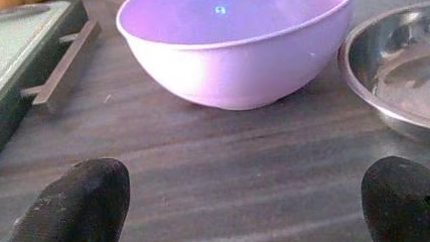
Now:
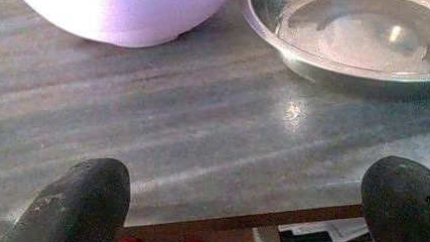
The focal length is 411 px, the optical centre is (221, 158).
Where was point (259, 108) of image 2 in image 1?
[362, 165]
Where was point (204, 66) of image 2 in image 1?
[306, 126]
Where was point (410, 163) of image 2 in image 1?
on the gripper
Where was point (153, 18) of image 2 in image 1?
[262, 85]
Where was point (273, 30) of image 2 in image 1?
[371, 90]
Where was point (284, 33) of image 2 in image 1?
[380, 93]
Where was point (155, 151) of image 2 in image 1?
[266, 206]
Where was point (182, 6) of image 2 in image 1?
[289, 74]
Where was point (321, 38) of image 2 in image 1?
[418, 97]
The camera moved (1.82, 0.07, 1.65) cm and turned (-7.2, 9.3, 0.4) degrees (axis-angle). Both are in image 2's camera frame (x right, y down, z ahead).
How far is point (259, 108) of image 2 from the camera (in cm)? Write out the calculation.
Match in image 1: (362, 165)
Lens distortion: small
Corrected for the turn = (362, 165) rotated by (7.2, -9.3, -0.4) degrees = (291, 113)
Disparity in x = 291 - 259 = 32 px
Pixels from centre = 291 - 221 = 70 px
Depth = (focal length * move right - pixels from centre * move ahead) / disparity = (411 * 1.82 - 70 * 1.65) / 32 = (748.02 - 115.5) / 32 = 632.52 / 32 = 19.8 cm
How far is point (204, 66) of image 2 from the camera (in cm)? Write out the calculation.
Match in image 1: (306, 126)
Lens distortion: small
Corrected for the turn = (306, 126) rotated by (7.2, -9.3, -0.4) degrees = (239, 74)
Disparity in x = 239 - 204 = 35 px
Pixels from centre = 239 - 221 = 18 px
Depth = (focal length * move right - pixels from centre * move ahead) / disparity = (411 * 1.82 - 18 * 1.65) / 35 = (748.02 - 29.7) / 35 = 718.32 / 35 = 20.5 cm
